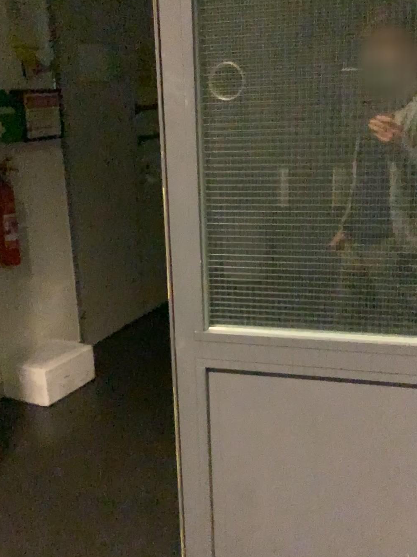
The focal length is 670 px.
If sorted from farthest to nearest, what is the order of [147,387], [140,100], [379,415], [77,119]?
1. [140,100]
2. [77,119]
3. [147,387]
4. [379,415]

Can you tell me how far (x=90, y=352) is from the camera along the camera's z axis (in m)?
4.03

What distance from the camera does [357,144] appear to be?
1.23 meters

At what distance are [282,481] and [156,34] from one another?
3.09ft

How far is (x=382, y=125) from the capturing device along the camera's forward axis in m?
1.21

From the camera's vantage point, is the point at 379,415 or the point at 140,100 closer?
the point at 379,415

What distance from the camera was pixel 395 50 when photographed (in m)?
1.17

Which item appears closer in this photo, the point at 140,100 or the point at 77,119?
the point at 77,119

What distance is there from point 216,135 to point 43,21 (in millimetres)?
2639

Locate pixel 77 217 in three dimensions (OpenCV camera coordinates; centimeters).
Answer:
(-77, -36, 397)

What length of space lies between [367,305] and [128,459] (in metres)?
1.84

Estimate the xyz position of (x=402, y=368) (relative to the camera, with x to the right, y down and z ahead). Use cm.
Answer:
(37, 17, 131)

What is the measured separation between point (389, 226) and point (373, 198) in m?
0.06

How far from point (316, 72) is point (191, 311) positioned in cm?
53

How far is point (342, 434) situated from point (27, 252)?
8.57 feet

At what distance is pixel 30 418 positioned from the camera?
327cm

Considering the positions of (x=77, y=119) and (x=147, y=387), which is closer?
(x=147, y=387)

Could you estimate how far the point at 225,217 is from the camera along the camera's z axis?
133cm

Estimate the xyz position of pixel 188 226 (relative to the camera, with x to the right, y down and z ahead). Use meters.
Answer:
(-0.04, -0.10, 1.34)

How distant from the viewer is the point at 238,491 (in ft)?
4.84

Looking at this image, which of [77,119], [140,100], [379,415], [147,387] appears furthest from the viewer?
[140,100]

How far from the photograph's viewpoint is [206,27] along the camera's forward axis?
4.06 feet

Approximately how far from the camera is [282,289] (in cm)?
134
